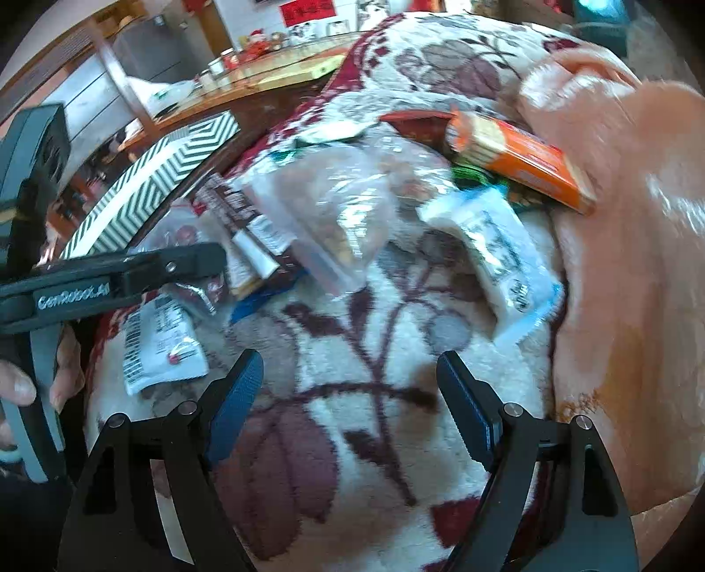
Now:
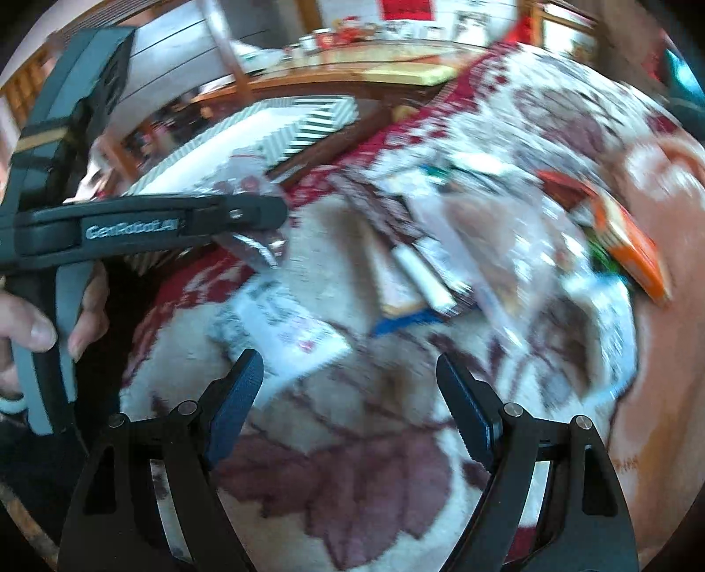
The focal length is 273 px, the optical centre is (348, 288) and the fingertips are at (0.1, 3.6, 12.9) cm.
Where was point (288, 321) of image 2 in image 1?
[165, 325]
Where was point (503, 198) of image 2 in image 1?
[328, 151]
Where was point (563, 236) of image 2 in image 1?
[412, 168]
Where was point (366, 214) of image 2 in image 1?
[214, 213]
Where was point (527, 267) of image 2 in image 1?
[354, 209]
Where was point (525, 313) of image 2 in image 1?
[364, 257]
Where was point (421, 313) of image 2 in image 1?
[264, 286]
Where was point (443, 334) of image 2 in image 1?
[299, 303]
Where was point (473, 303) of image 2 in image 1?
[293, 262]
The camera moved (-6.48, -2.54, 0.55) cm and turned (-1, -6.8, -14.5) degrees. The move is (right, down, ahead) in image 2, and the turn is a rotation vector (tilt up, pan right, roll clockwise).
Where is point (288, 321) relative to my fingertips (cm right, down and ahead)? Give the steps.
Same point in image 1: (165, 325)
Lens distortion: too large to triangulate
Depth: about 14.5 cm
Right of the camera = (x - centre x) * depth / focal length = (288 - 348) * 14.5 / 273 = -3.2 cm
Down from the camera = (y - centre y) * depth / focal length = (321 - 288) * 14.5 / 273 = 1.8 cm
From the fingertips = (right, down, depth) - fingertips = (-3.2, 1.8, 14.5) - (0.1, 3.6, 12.9) = (-3.3, -1.8, 1.6) cm
If I closed now, would that point be between the fingertips? no
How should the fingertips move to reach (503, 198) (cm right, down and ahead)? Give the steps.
Same point in image 1: (328, 151)
Lens distortion: too large to triangulate
Depth: about 13.4 cm
Right of the camera: about 9.0 cm
Down from the camera: about -5.2 cm
From the fingertips = (right, down, depth) - fingertips = (9.0, -5.2, 13.4) - (0.1, 3.6, 12.9) = (8.9, -8.8, 0.5) cm
If I closed now, would that point be between the fingertips? no
